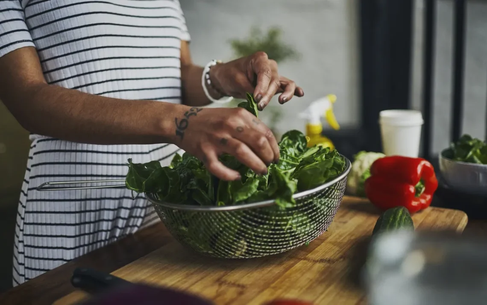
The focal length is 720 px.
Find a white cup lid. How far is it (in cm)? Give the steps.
Pixel: (400, 117)
Edges: (379, 117), (422, 118)
Size in the image = sqrt((422 - 379)**2 + (118 - 117)**2) = 43 px
Actual size ~ 8.2 cm
Depth = focal length * actual size / size in the image = 720 * 8.2 / 43 = 137.3 cm
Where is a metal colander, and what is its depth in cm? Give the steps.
Pixel: (246, 221)
Edges: (39, 189), (334, 216)
Size in the image = sqrt((334 - 39)**2 + (216 - 189)**2) = 296 px
Actual size ~ 40.7 cm
Depth = focal length * actual size / size in the image = 720 * 40.7 / 296 = 99.0 cm
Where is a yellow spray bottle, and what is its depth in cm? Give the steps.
Pixel: (316, 121)
Edges: (316, 144), (323, 97)
Size in the image = sqrt((323 - 316)**2 + (144 - 97)**2) = 48 px
Actual size ~ 9.4 cm
Depth = focal length * actual size / size in the image = 720 * 9.4 / 48 = 141.0 cm
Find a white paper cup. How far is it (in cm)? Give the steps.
Pixel: (400, 132)
Edges: (397, 109), (405, 156)
Size in the image = sqrt((405 - 397)**2 + (156 - 109)**2) = 48 px
Actual size ~ 8.9 cm
Depth = focal length * actual size / size in the image = 720 * 8.9 / 48 = 133.5 cm
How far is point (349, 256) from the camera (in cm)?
102.9
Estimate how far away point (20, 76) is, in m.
1.08
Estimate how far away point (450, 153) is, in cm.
123.1
